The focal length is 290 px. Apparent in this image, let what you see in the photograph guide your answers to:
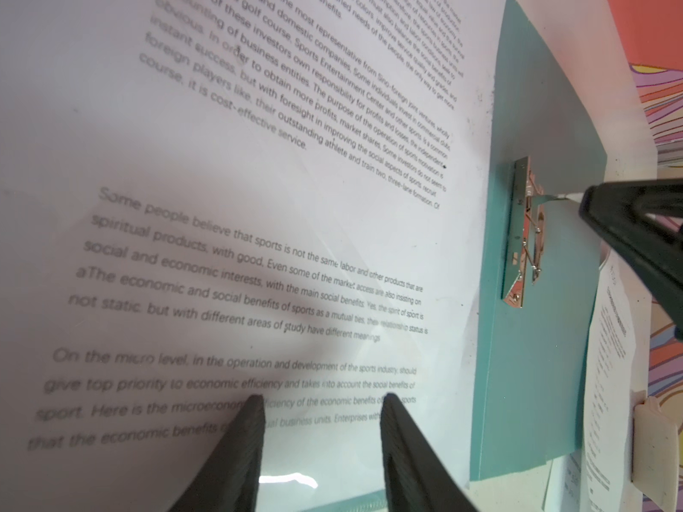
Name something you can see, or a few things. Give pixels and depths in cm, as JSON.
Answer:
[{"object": "metal clip", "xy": [521, 231], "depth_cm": 21.1}, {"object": "printed white sheet", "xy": [171, 177], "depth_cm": 8.0}]

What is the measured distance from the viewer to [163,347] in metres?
0.079

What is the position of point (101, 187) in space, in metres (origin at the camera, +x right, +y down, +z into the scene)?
(-0.063, -0.017, 0.070)

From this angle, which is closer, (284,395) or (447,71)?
(284,395)

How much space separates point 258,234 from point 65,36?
68 millimetres

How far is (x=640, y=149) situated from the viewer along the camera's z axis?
1.698 feet

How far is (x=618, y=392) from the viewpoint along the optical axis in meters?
0.415

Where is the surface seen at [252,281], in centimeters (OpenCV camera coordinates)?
(-3.1, 0.8, 9.6)

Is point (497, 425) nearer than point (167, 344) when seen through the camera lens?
No

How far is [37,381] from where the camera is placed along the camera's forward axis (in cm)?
6.3

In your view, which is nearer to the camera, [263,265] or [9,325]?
[9,325]

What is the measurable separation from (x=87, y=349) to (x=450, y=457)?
18.1cm

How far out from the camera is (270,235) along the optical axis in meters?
0.100

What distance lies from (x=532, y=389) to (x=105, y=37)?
30.5 cm

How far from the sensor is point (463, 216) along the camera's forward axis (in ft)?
0.574

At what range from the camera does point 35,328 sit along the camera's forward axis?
6.2 centimetres

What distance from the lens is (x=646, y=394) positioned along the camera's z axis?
0.559 meters
